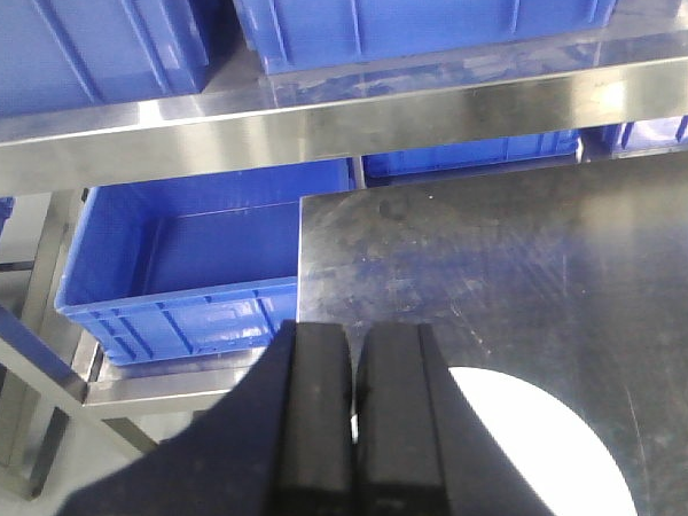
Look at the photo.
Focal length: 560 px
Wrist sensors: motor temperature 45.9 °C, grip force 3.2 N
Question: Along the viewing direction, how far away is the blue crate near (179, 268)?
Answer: Approx. 105.4 cm

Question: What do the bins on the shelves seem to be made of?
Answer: Blue plastic

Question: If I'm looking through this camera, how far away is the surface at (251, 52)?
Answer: Approx. 52.0 cm

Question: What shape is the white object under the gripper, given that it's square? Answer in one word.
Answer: Round

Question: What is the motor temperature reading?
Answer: The motor temperature is 45.9 °C.

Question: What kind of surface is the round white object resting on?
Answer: A shiny metal tabletop

